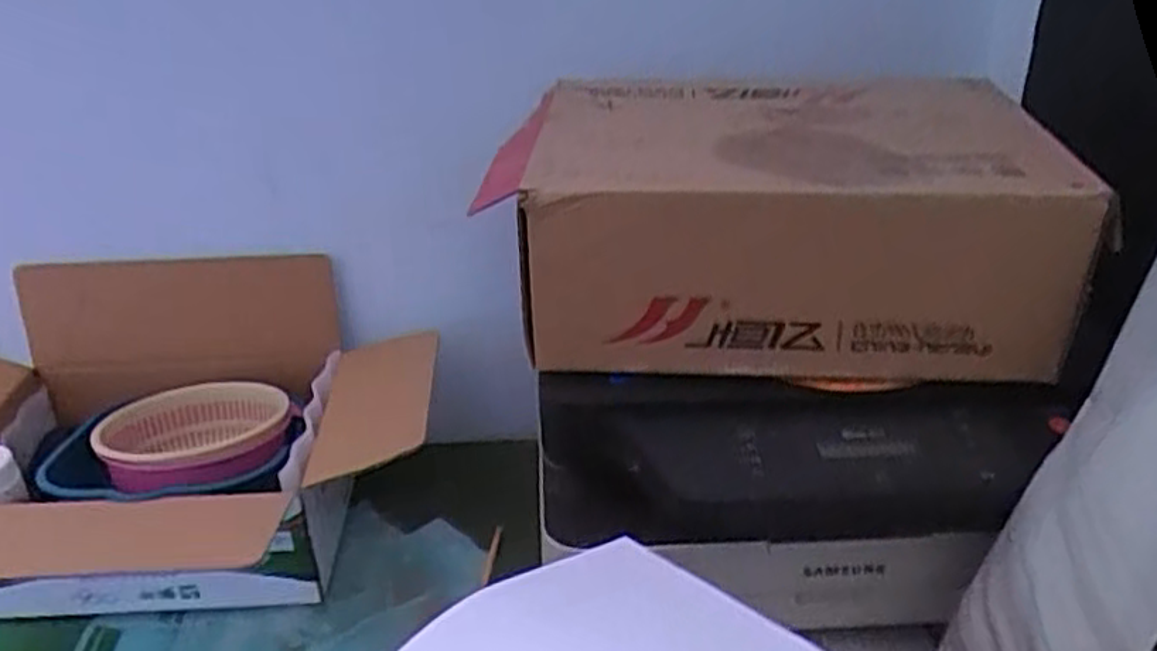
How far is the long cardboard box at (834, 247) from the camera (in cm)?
62.9
